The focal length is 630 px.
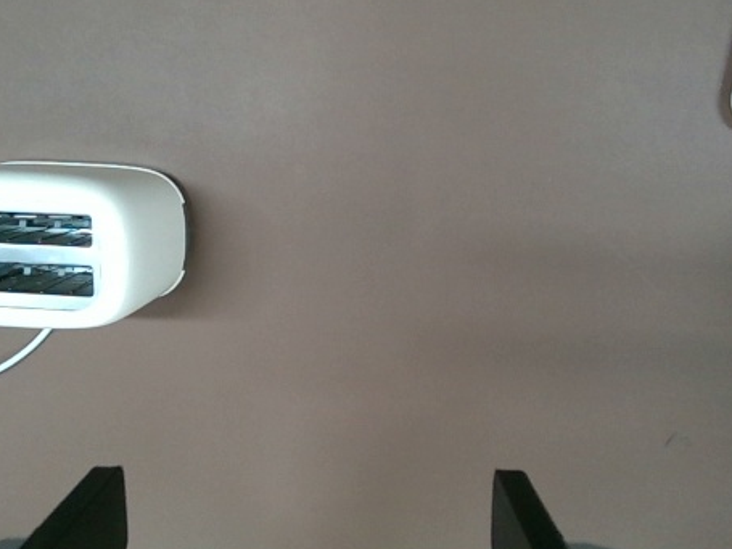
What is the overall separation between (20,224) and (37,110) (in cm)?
16.4

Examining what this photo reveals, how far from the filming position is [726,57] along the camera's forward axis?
615 mm

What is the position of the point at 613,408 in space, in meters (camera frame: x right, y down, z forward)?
(0.269, 0.145, 0.685)

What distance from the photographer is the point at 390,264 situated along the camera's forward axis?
0.658 m

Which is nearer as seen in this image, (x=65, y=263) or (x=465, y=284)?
(x=65, y=263)

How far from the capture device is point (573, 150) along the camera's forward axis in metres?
0.634

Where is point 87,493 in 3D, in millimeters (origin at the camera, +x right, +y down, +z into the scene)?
(-60, 47, 133)

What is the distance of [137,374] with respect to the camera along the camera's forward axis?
0.685 metres

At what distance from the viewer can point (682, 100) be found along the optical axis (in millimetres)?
624

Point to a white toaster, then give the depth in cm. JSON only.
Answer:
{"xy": [28, 248], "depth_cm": 51.4}

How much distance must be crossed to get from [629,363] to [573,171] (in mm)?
216

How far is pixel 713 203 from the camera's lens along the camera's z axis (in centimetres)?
64.2

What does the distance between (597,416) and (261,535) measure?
404mm

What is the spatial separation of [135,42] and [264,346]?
0.340 meters

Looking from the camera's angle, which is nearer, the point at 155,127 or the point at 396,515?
the point at 155,127

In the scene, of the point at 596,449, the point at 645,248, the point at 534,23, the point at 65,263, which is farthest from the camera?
the point at 596,449

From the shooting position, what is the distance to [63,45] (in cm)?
61.9

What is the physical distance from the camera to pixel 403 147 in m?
0.634
